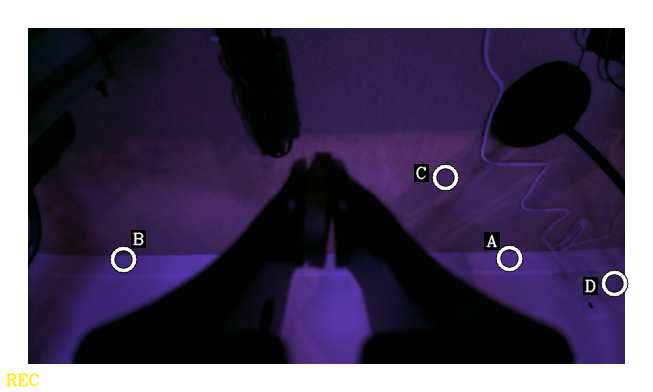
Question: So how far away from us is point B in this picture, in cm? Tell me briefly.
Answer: 107.1 cm or so.

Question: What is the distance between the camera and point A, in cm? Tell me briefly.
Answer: Estimated at 112.5 cm.

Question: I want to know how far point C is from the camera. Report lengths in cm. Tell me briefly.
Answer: It's roughly 76.5 cm from the lens.

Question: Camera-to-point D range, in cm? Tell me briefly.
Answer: Estimated at 104.9 cm.

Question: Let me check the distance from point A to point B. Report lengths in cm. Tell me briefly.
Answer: Straight line: 166.9 cm.

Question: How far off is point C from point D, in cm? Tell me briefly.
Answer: I'd say 99.3 cm.

